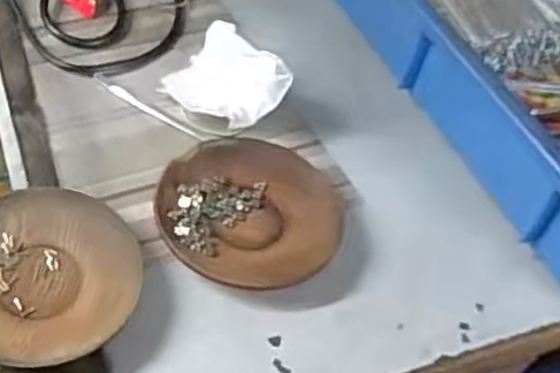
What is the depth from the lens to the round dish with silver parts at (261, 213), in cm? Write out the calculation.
Opposite edges: (153, 210), (346, 210)
Actual span across the view ~ 12.4 cm
Span in the image = 346 - 153 = 193 px
Focal length ~ 730 px
Depth = focal length * actual span / span in the image = 730 * 12.4 / 193 = 46.9 cm
